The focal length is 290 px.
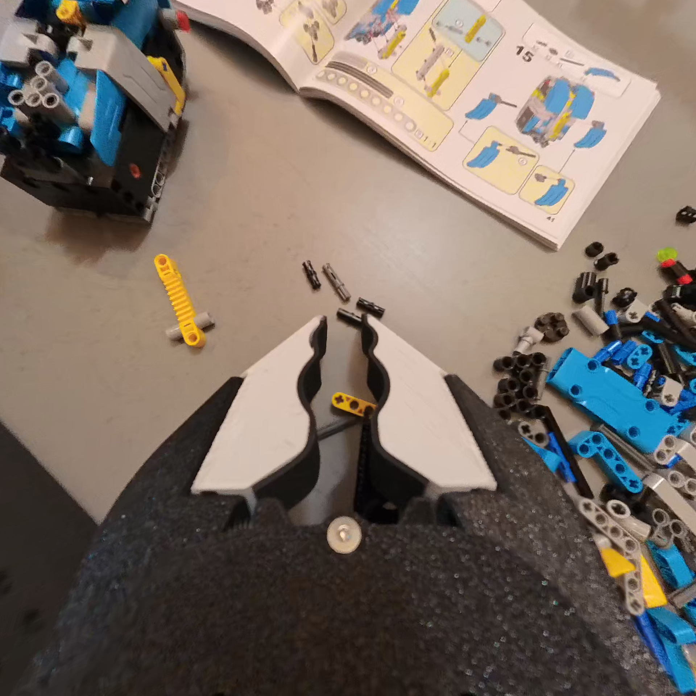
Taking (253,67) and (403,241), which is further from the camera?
(253,67)

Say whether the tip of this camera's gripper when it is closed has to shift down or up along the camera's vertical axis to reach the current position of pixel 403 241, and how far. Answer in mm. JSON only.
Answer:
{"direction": "up", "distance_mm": 47}

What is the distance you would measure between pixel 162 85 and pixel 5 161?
0.285 feet

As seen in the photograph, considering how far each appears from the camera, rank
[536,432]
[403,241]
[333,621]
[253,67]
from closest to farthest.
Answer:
[333,621] → [536,432] → [403,241] → [253,67]

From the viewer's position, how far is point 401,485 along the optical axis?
0.226 feet

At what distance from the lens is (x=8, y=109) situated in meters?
0.141

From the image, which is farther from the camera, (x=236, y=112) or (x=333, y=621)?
(x=236, y=112)

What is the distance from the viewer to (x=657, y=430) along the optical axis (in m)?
0.142

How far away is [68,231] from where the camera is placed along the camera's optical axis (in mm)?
174

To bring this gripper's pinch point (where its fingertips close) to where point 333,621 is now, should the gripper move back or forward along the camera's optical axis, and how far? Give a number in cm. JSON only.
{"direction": "back", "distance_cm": 11.0}

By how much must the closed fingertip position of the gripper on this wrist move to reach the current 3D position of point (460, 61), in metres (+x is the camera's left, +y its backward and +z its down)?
(-0.070, -0.025, -0.159)

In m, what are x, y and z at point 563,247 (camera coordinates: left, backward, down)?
(-0.123, -0.167, -0.058)

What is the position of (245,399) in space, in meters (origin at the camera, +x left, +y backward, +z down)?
(0.030, -0.086, 0.015)

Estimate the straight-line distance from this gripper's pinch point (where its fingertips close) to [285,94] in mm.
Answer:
158

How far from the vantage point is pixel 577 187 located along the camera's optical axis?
0.170m

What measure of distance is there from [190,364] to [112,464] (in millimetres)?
63

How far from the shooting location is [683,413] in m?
0.146

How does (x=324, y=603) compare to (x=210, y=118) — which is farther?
(x=210, y=118)

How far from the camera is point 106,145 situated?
0.139m

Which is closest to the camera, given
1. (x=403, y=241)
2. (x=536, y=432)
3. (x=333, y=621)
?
(x=333, y=621)

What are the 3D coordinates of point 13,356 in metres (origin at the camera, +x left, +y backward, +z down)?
(0.186, -0.162, 0.005)

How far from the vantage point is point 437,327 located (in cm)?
16.1

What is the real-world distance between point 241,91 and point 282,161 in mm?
59

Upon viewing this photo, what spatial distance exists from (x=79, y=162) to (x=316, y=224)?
12.0 centimetres

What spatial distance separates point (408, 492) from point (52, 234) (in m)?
0.241

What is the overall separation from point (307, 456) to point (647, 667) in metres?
0.062

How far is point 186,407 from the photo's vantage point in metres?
0.156
